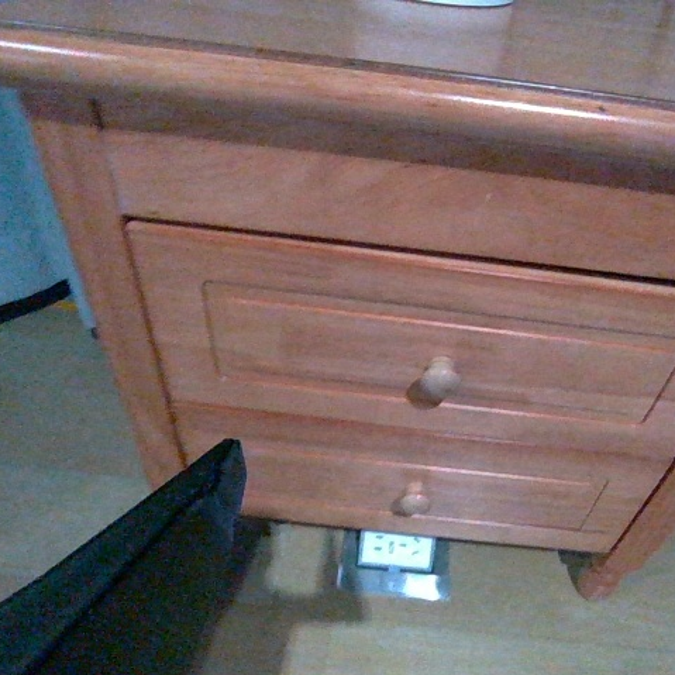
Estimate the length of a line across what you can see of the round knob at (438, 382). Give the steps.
True size: about 2.2 cm
Opposite edges: (424, 372), (453, 393)
Size in the image = sqrt((453 - 424)^2 + (393 - 372)^2) = 36 px
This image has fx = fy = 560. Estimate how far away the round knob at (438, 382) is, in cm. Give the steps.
Distance from the camera = focal length * true size / size in the image = 560 * 2.2 / 36 = 34.2 cm
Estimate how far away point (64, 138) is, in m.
0.272
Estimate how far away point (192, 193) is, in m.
0.290
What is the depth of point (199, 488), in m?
0.084
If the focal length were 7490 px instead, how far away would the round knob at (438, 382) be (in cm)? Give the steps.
Distance from the camera = focal length * true size / size in the image = 7490 * 2.2 / 36 = 457.7 cm
